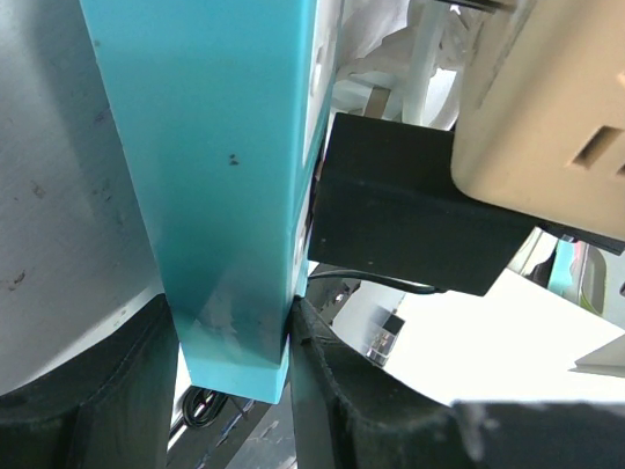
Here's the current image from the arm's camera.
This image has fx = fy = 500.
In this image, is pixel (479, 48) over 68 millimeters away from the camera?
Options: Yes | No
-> Yes
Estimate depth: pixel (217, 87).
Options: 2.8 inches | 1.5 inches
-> 2.8 inches
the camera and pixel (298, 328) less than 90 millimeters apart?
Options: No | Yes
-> No
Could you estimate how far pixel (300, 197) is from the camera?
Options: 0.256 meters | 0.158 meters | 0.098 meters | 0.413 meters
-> 0.098 meters
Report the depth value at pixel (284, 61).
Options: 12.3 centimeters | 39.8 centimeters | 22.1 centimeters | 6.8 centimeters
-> 6.8 centimeters
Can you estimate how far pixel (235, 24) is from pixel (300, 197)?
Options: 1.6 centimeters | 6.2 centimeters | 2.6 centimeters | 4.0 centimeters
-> 4.0 centimeters
